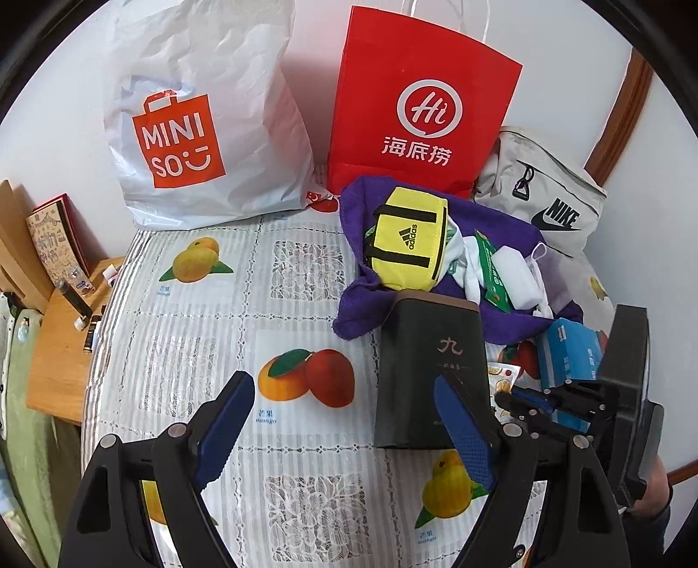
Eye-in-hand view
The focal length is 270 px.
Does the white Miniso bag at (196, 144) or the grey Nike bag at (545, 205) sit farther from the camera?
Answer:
My answer is the grey Nike bag.
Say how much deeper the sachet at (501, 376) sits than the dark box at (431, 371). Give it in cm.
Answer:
Estimated 5.0 cm.
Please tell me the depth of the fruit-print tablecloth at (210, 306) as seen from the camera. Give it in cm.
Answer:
Approximately 24.2 cm.
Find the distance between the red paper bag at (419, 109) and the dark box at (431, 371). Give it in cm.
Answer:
Roughly 29.6 cm.
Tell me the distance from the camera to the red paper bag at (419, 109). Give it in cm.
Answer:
Somewhere near 25.5 cm.
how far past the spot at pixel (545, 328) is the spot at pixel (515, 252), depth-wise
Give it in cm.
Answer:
Something like 4.5 cm.
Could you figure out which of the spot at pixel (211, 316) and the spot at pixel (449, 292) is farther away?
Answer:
The spot at pixel (449, 292) is deeper.
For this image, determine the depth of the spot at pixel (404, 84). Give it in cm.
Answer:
It's about 22.8 cm away.
